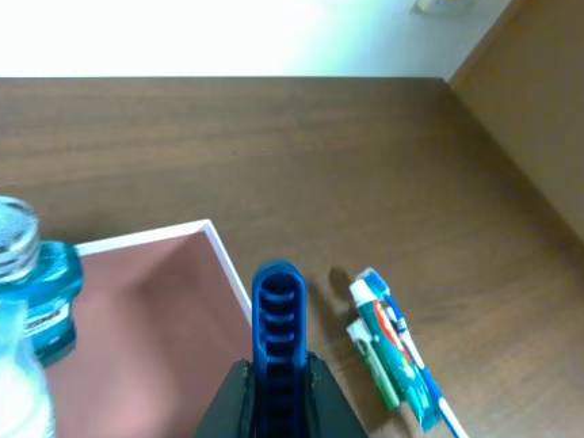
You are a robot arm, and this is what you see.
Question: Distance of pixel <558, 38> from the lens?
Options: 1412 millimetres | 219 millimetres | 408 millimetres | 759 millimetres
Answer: 759 millimetres

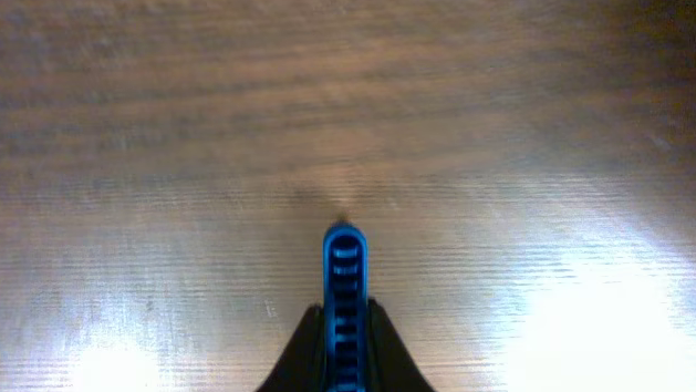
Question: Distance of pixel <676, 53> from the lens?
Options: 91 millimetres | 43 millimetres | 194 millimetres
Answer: 91 millimetres

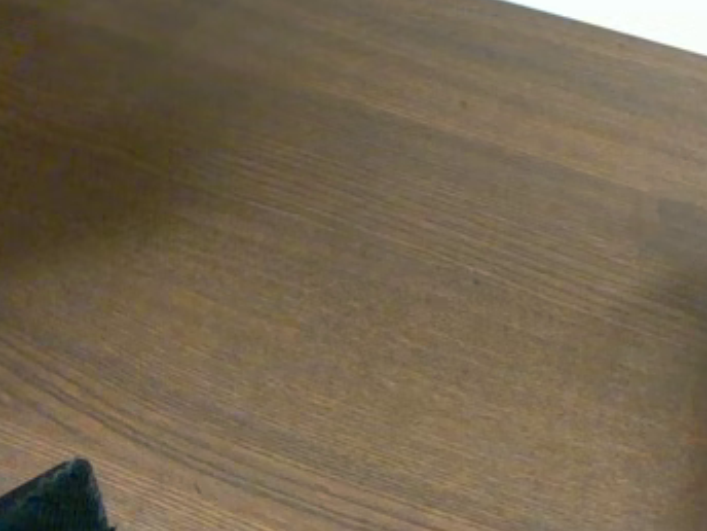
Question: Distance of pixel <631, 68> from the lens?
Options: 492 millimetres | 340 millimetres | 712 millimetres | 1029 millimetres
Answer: 492 millimetres

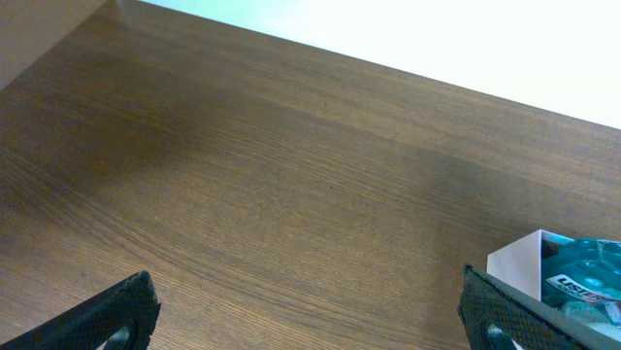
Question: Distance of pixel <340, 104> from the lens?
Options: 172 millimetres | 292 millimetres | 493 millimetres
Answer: 493 millimetres

